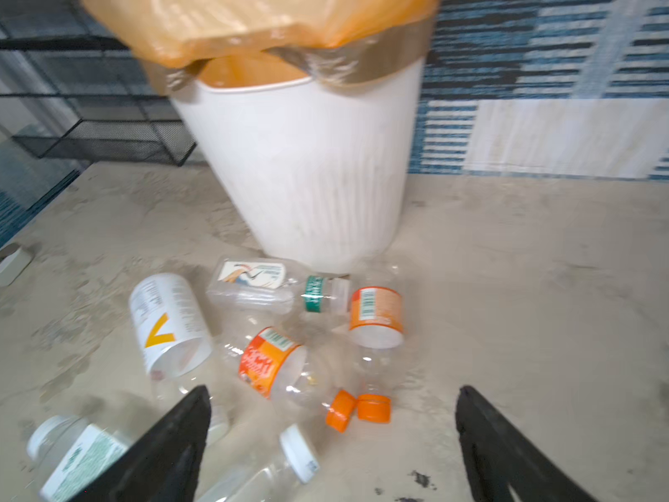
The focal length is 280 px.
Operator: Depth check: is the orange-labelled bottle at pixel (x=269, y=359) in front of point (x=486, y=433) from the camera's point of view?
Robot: No
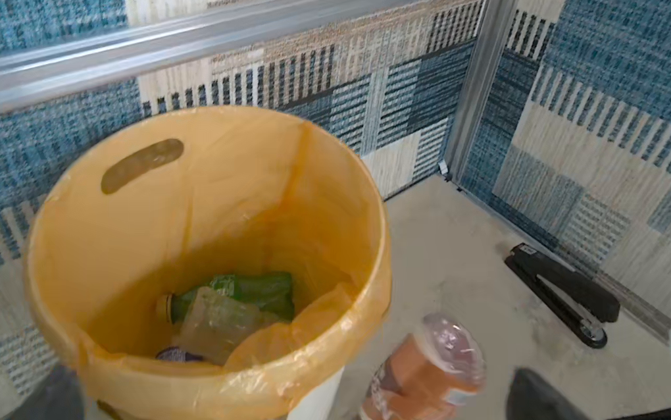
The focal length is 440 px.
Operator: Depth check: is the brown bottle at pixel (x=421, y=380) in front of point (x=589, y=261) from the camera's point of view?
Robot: Yes
